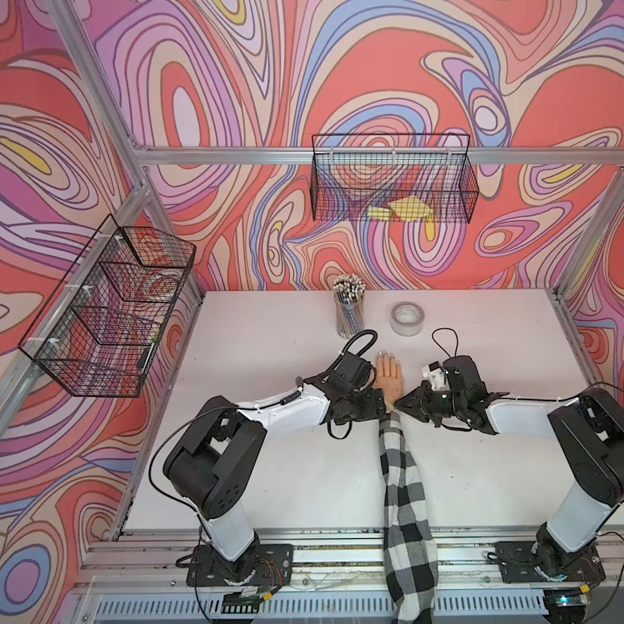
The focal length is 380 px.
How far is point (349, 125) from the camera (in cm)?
88.6
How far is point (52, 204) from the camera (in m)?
0.689
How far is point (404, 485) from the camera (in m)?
0.812
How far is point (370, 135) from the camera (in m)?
0.908
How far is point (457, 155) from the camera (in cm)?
89.6
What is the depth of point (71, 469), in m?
0.736
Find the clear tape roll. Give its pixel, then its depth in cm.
(406, 318), 115.1 cm
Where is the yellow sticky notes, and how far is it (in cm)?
(411, 209), 93.3 cm
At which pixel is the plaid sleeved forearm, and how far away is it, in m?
(405, 506), 0.784 m
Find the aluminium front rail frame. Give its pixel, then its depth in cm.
(126, 567), 76.0 cm
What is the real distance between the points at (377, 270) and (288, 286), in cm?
29.3
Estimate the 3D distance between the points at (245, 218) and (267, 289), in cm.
25.8
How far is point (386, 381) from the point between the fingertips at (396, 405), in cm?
9.1
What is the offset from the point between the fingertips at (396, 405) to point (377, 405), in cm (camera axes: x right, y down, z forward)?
-4.9, -1.6, -7.6
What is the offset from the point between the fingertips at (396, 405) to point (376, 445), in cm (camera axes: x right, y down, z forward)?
-4.9, 8.7, -2.8
